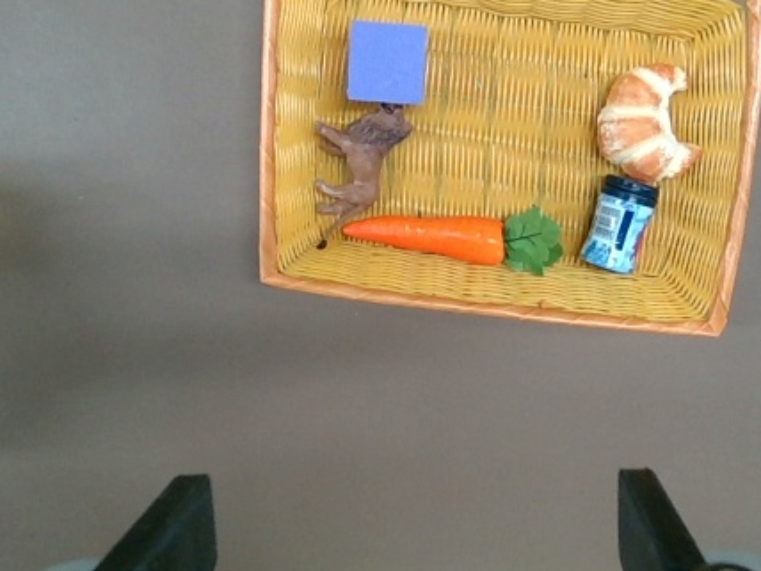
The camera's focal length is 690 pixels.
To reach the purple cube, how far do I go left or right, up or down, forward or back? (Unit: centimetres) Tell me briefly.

Travel 4.6 cm left, 15.4 cm up and 38.7 cm forward.

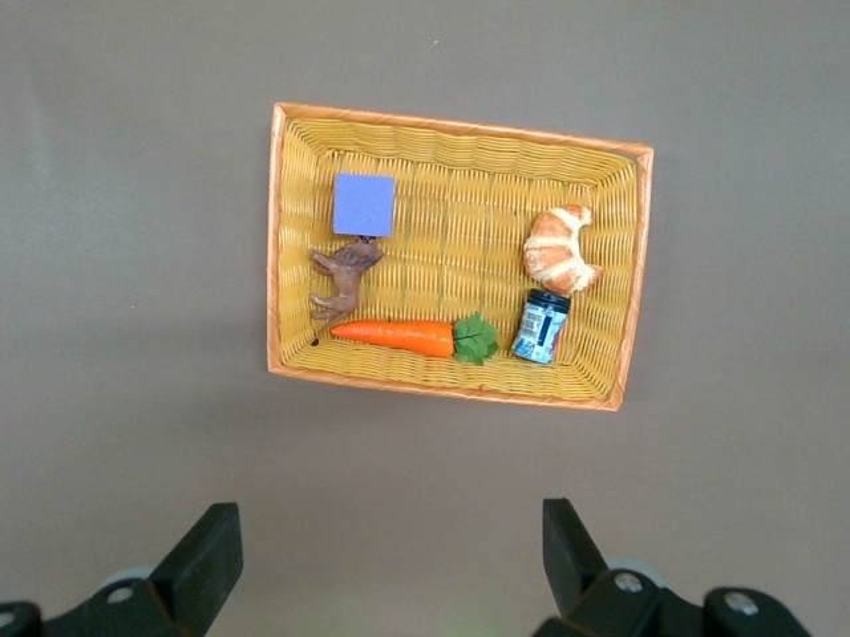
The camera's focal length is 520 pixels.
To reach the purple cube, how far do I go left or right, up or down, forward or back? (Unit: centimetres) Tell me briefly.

Travel 5.0 cm left, 14.1 cm up and 37.5 cm forward.

